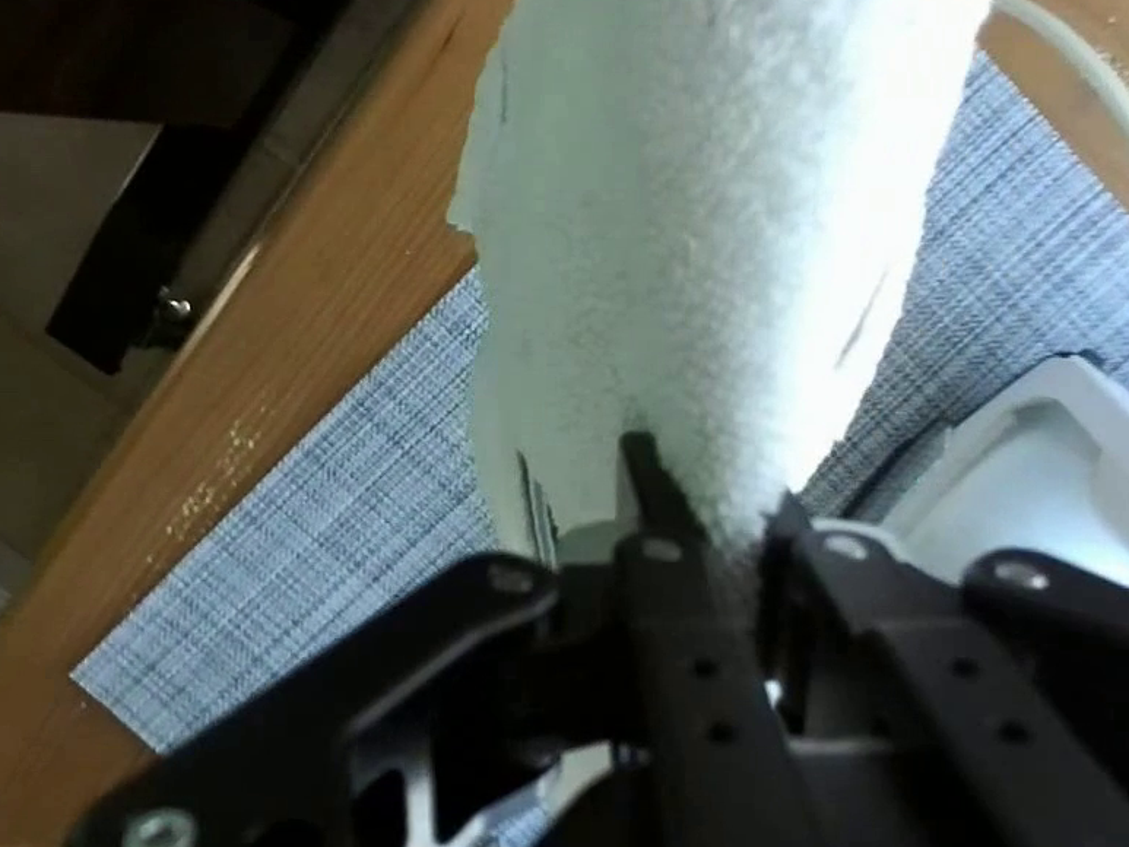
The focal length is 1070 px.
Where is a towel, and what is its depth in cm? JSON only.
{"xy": [703, 175], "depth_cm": 16.4}
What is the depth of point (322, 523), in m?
0.45
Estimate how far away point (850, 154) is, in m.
0.16
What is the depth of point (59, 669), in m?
0.47
